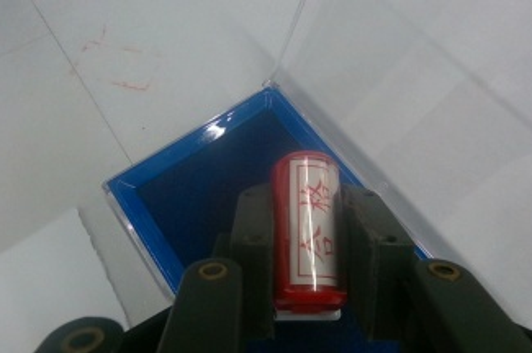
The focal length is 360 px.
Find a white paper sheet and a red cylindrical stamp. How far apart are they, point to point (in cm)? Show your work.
White paper sheet: pixel (40, 286), depth ≈ 14.1 cm
Red cylindrical stamp: pixel (310, 281), depth ≈ 8.3 cm
Offset in the image plane ≈ 10.3 cm
Depth offset = 14.1 − 8.3 = 5.8 cm
Distance = √(offset in the image plane² + depth offset²) = √(10.3² + 5.8²) = 11.8 cm
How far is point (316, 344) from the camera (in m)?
0.12
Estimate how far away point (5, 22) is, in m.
0.19
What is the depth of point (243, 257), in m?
0.07
